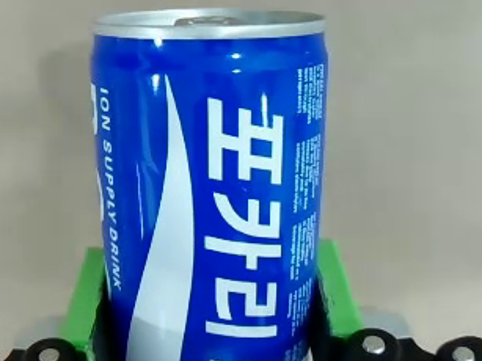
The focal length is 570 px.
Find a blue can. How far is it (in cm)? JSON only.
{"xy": [208, 96], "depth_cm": 10.2}
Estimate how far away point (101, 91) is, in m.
0.111
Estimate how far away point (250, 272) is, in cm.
11.1
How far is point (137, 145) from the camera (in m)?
0.108
